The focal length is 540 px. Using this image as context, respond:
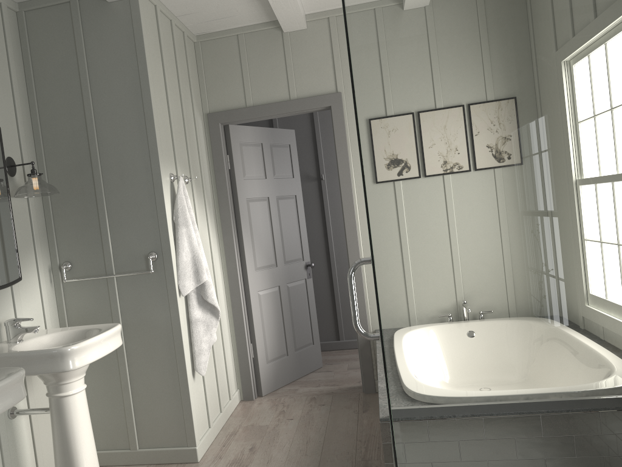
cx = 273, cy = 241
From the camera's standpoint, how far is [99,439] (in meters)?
3.24

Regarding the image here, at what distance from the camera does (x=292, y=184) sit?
4.60 m

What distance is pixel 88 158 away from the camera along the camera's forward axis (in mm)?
3137

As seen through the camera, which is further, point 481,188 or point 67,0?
point 67,0

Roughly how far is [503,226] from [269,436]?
2.72m

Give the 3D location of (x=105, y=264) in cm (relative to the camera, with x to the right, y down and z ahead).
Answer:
(-99, 13, 316)

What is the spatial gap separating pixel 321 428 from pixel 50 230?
2060 mm

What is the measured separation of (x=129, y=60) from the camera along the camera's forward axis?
10.0ft

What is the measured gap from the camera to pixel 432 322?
3.40ft

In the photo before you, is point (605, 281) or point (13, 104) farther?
point (13, 104)

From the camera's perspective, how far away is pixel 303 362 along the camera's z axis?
4.55 metres

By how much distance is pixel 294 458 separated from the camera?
9.94 ft

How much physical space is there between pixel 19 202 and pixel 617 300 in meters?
2.88

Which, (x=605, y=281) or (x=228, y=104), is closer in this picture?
(x=605, y=281)

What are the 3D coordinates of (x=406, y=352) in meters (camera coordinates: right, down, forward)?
(0.26, 0.22, 1.05)

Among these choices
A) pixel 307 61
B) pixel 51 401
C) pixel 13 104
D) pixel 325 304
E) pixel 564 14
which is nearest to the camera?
pixel 564 14

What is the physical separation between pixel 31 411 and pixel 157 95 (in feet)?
6.10

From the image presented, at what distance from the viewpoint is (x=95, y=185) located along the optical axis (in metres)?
3.13

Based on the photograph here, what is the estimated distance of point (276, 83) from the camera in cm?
394

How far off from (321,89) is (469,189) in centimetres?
304

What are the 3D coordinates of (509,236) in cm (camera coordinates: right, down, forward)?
(44, -1, 100)

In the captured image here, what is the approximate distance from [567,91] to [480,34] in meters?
0.19

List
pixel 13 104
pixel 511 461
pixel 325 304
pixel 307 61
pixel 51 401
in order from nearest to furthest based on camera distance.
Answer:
pixel 511 461 → pixel 51 401 → pixel 13 104 → pixel 307 61 → pixel 325 304
